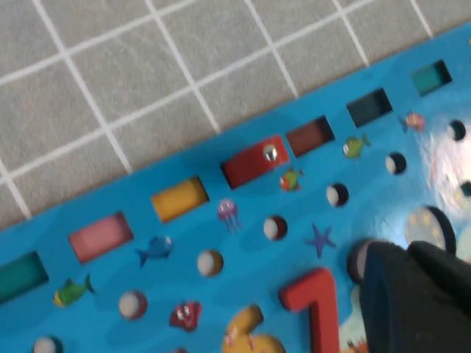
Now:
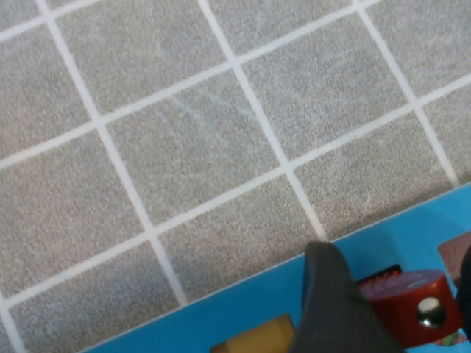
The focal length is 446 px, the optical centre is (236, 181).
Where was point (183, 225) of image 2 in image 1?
[128, 123]
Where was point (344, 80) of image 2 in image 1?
[228, 30]
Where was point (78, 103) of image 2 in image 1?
[48, 40]
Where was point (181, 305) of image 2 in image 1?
[128, 173]
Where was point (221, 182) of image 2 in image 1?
[151, 96]
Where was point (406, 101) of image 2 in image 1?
[267, 44]
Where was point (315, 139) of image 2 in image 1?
[211, 68]
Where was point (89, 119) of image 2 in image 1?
[58, 51]
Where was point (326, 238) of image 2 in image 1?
[220, 131]
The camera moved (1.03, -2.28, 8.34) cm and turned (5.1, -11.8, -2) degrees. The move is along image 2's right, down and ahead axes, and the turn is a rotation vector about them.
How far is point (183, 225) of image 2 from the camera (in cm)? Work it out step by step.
In image 1: (128, 123)
Lens distortion: small
Corrected for the turn = (128, 123) rotated by (-5.1, 11.8, 2) degrees = (224, 162)
Shift in y = 162 - 225 = -63 px
Pixels from centre = 162 - 181 = -19 px
Depth = (focal length * move down - pixels from centre * move ahead) / shift = (446 * (-2.28) - (-19) * 8.34) / (-63) = (-1016.88 - (-158.46)) / (-63) = -858.42 / (-63) = 13.6 cm
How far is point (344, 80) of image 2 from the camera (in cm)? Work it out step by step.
In image 1: (228, 30)
Lens distortion: small
Corrected for the turn = (228, 30) rotated by (-5.1, 11.8, 2) degrees = (325, 72)
Shift in x = 325 - 344 = -19 px
Pixels from centre = 325 - 236 = 89 px
Depth = (focal length * move right - pixels from centre * move ahead) / shift = (446 * 1.03 - 89 * 8.34) / (-19) = (459.38 - 742.26) / (-19) = -282.88 / (-19) = 14.9 cm
